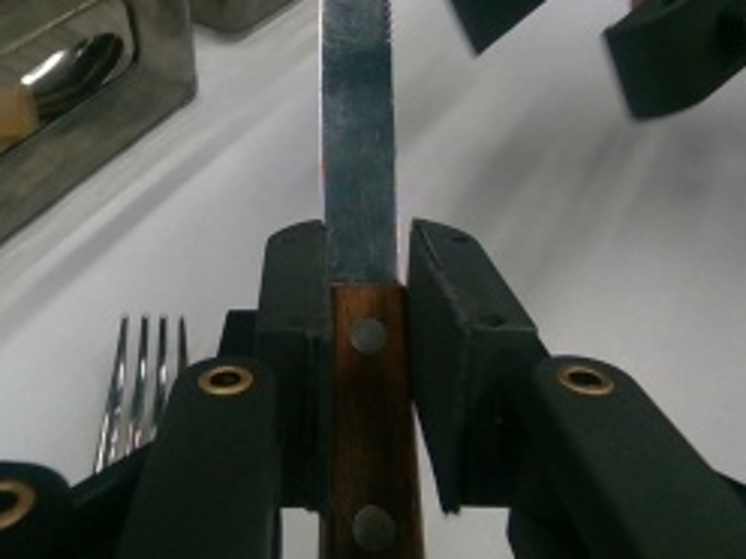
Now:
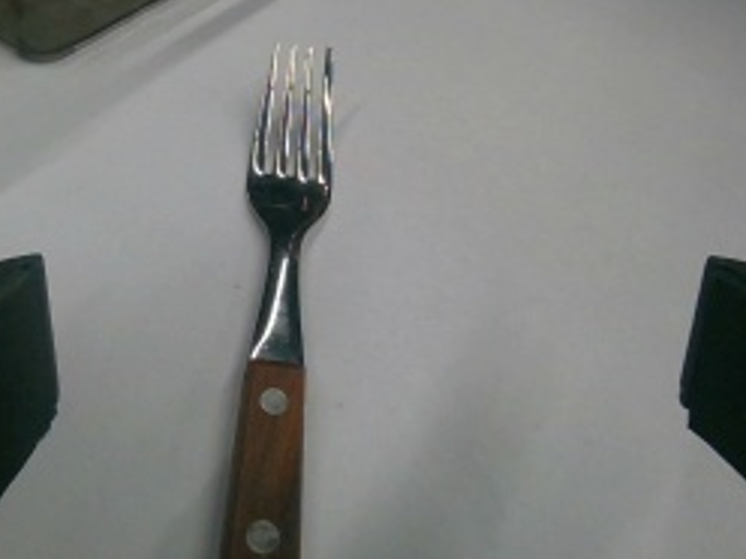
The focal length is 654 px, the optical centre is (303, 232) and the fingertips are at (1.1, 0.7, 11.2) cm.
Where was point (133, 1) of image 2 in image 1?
out of view
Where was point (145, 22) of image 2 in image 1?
[10, 254]
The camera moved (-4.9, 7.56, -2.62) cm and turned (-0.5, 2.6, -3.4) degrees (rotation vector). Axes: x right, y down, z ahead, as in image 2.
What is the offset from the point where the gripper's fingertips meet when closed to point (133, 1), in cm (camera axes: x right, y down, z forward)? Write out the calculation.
Same point in image 1: out of view, so can't triangulate
Estimated depth ≈ 23.1 cm
Right of the camera = (x - centre x) · depth / focal length = (133 - 303) · 23.1 / 654 = -6.0 cm
Down from the camera = (y - centre y) · depth / focal length = (1 - 232) · 23.1 / 654 = -8.2 cm
Offset = (right, down, depth) - fingertips = (-6.0, -8.2, 23.1) - (1.1, 0.7, 11.2) = (-7.1, -8.9, 11.9) cm
Between the fingers? no
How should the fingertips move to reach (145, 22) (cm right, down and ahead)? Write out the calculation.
Same point in image 1: (10, 254)
Lens distortion: small
Corrected for the turn = (10, 254) rotated by (0.5, -2.6, 3.4) degrees = (-27, 230)
Shift in y = 230 - 22 = 208 px
Pixels from centre = 230 - 232 = -2 px
Depth = (focal length · move down - pixels from centre · move ahead) / shift = (654 · 7.56 - (-2) · (-2.62)) / 208 = (4944.24 - 5.24) / 208 = 4939 / 208 = 23.7 cm
Right of the camera = (x - centre x) · depth / focal length = (145 - 303) · 23.7 / 654 = -5.7 cm
Down from the camera = (y - centre y) · depth / focal length = (22 - 232) · 23.7 / 654 = -7.6 cm
Offset = (right, down, depth) - fingertips = (-5.7, -7.6, 23.7) - (1.1, 0.7, 11.2) = (-6.8, -8.3, 12.5) cm
Between the fingers? no
